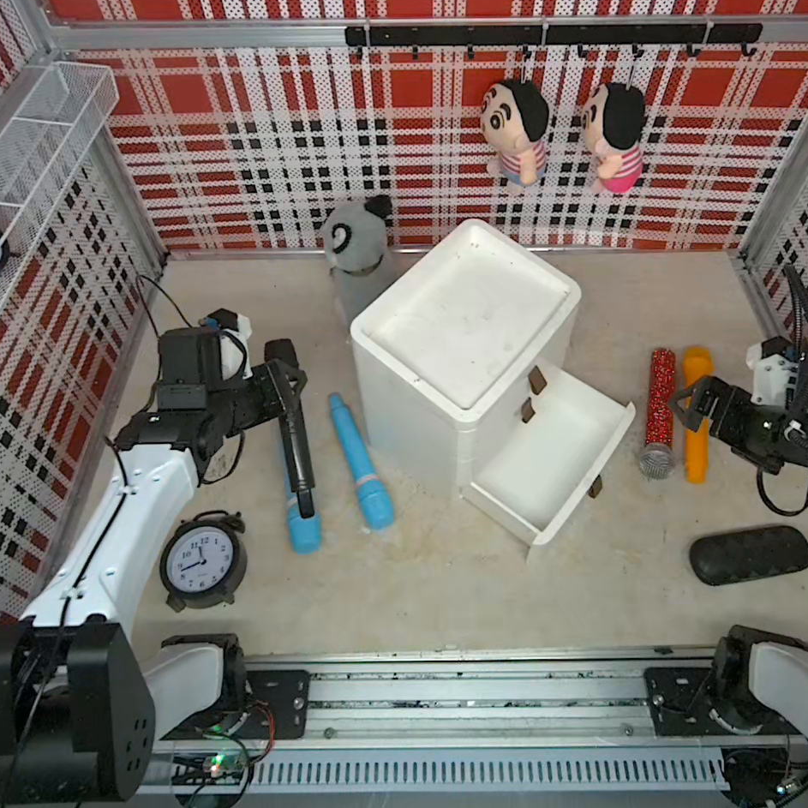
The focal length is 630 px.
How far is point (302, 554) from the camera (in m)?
0.862
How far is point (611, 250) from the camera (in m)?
1.287
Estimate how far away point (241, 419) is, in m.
0.715
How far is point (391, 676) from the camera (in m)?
0.781
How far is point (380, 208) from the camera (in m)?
1.018
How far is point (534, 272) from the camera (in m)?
0.866
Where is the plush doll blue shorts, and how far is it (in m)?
(515, 113), 0.929 m
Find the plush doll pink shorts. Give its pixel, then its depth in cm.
(614, 117), 95.6 cm
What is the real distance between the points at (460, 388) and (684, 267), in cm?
69.5
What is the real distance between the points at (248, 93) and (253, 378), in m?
0.512
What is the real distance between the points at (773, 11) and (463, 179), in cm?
54.1
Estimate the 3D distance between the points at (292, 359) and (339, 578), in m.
0.305
